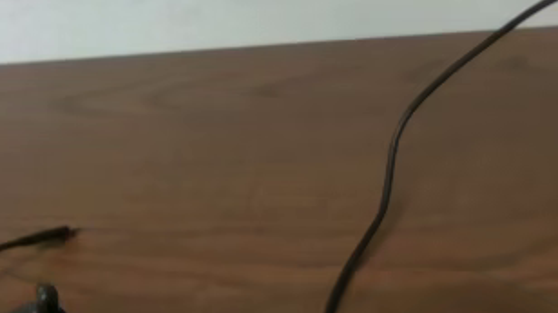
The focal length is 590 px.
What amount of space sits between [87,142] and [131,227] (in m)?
0.137

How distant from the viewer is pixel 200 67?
610mm

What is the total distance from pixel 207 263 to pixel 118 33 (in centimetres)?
36.8

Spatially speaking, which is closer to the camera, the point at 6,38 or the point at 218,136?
the point at 218,136

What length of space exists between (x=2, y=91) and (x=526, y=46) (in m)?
0.529

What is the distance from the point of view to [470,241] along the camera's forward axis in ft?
1.108

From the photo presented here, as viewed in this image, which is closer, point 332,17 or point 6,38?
point 332,17

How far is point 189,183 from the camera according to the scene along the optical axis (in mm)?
440

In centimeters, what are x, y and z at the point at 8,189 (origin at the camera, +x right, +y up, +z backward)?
(-20.3, -2.4, -47.4)

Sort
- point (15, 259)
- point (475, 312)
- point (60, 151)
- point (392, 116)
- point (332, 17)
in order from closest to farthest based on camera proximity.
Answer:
point (475, 312), point (15, 259), point (392, 116), point (60, 151), point (332, 17)

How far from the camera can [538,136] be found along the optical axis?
413 mm

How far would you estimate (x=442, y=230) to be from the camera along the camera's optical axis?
1.146 ft

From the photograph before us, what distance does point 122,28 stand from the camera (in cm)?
64.4

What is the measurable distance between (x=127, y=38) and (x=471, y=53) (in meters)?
0.362

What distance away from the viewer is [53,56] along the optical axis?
677mm

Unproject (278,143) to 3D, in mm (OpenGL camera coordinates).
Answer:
(1, 10, -465)

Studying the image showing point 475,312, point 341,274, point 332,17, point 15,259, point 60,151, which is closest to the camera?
point 475,312

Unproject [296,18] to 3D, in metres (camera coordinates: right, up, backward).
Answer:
(0.019, 0.143, -0.606)

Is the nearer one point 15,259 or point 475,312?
point 475,312

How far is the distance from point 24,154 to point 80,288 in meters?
0.193

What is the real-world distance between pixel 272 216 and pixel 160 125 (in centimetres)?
17.4

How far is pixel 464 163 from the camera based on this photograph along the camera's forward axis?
1.316ft

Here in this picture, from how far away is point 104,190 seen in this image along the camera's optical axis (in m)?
0.449
